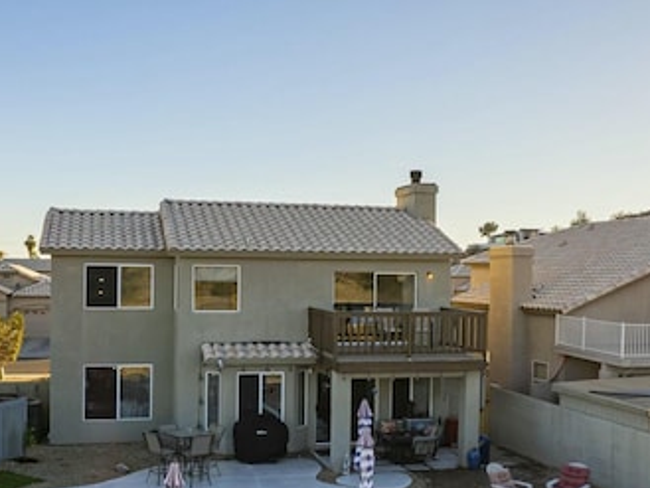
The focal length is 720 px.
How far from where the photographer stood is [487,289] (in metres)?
28.9

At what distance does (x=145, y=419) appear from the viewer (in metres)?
21.0

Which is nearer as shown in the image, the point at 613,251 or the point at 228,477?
the point at 228,477

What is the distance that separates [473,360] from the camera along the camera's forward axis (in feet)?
63.0

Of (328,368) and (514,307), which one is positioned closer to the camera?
(328,368)

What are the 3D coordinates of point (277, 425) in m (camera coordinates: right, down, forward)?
(-1.28, 4.91, 19.29)

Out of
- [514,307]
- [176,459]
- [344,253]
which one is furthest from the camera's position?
[514,307]

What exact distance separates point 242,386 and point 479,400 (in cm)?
649

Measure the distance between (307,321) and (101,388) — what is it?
6335 mm

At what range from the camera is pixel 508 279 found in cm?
2509

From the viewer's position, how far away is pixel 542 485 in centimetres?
1756

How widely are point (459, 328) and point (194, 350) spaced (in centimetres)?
735

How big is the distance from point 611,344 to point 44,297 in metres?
38.1

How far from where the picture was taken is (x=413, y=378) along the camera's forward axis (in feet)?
71.2

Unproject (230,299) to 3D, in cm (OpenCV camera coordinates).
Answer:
(-275, 162, 2073)

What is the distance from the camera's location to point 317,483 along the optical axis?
1731cm

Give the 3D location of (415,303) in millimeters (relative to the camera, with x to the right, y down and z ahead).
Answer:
(2736, 1816, 22010)

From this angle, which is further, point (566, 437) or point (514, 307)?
point (514, 307)

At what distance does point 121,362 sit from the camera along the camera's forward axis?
20.8 metres

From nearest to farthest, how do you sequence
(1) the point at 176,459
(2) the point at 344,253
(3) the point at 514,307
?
1. (1) the point at 176,459
2. (2) the point at 344,253
3. (3) the point at 514,307

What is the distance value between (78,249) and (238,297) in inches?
186

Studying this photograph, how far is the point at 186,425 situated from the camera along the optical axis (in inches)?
779

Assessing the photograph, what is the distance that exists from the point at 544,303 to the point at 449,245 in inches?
181
